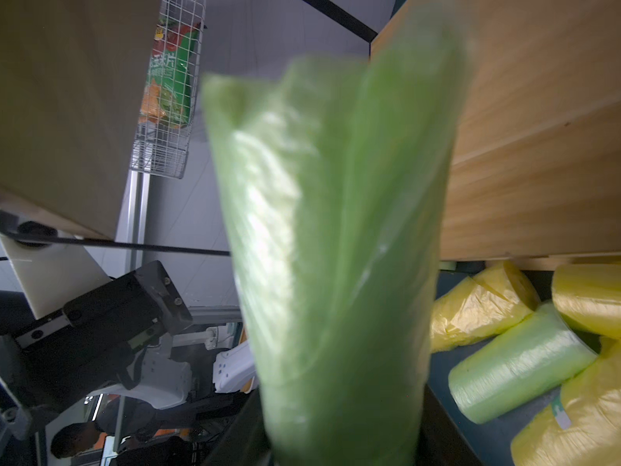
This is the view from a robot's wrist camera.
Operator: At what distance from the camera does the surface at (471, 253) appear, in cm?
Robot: 13.4
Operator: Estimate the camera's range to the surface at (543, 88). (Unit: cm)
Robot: 11.0
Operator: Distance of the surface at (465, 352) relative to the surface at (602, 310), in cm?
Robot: 15.3
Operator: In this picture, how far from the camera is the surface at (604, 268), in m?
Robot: 0.173
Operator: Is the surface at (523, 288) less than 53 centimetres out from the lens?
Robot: Yes
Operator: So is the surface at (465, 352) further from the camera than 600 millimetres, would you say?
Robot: No
